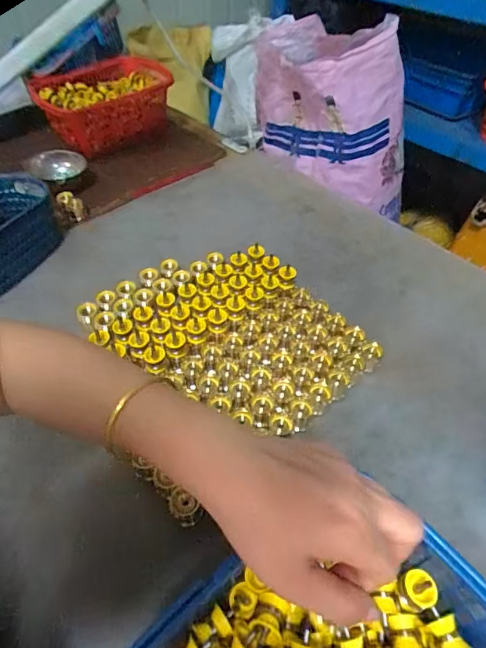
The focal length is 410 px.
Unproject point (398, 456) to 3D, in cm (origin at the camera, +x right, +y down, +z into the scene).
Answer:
(17.4, 14.9, 45.3)

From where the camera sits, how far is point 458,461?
45.5cm

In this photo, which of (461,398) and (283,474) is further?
(461,398)

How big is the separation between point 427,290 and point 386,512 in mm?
477

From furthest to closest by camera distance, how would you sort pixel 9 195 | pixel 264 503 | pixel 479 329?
pixel 9 195 > pixel 479 329 > pixel 264 503

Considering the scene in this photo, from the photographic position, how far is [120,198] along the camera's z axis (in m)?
0.787

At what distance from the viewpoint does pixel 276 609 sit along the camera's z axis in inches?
11.54

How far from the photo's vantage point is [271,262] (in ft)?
1.913

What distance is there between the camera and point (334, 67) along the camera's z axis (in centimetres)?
67.8

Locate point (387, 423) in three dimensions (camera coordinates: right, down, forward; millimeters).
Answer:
(171, 117, 478)

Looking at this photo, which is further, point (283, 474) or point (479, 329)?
point (479, 329)

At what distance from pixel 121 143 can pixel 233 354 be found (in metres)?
0.589

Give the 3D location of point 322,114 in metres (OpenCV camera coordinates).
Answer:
(0.142, -0.377, 0.728)

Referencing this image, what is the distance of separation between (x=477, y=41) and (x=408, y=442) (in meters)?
1.061

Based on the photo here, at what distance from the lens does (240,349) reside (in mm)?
518

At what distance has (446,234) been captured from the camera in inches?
59.78

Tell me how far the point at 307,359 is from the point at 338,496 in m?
0.302

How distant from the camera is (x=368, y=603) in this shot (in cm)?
21.7

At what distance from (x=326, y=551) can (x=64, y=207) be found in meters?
0.691

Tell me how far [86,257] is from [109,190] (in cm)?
17.3

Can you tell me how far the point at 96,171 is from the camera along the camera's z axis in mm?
797

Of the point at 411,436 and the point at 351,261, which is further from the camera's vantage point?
the point at 351,261

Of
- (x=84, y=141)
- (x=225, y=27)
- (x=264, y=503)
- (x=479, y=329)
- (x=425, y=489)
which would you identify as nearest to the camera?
(x=264, y=503)
